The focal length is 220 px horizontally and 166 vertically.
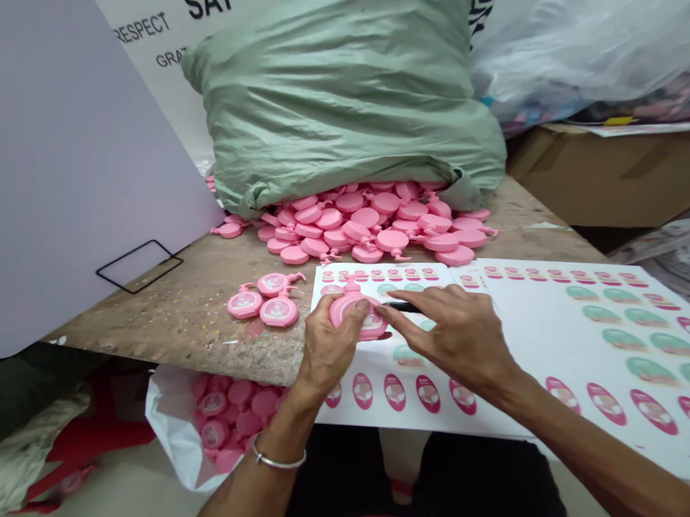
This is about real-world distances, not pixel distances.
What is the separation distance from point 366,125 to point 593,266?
22.69 inches

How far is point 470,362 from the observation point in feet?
0.674

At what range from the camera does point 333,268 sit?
1.597ft

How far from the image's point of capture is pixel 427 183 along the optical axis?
568 mm

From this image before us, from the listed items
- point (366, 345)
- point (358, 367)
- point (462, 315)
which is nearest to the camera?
point (462, 315)

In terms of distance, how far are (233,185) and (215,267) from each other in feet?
0.982

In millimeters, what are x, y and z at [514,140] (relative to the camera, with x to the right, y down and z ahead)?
(525, -497, 809)

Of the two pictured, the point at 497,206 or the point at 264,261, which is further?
the point at 497,206

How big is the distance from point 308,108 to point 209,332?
658 millimetres

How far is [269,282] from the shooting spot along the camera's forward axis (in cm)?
43.5

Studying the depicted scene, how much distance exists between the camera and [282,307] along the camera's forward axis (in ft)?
1.250

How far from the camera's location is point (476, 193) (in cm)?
55.7

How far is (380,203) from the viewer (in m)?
0.556

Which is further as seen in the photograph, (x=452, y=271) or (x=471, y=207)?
(x=471, y=207)

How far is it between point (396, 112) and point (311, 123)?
18.6 centimetres

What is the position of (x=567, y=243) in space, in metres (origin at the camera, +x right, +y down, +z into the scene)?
(0.457, -0.042, 0.560)

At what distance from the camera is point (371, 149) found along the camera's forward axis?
517mm

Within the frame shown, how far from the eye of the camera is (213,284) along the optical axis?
0.462 metres

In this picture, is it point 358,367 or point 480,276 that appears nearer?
point 358,367

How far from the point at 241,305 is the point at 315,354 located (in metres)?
0.235

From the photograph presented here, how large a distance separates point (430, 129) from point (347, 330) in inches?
23.23

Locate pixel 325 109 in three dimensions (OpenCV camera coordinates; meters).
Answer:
(-0.046, -0.434, 0.487)

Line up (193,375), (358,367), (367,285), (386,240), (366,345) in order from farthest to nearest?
(193,375) → (386,240) → (367,285) → (366,345) → (358,367)
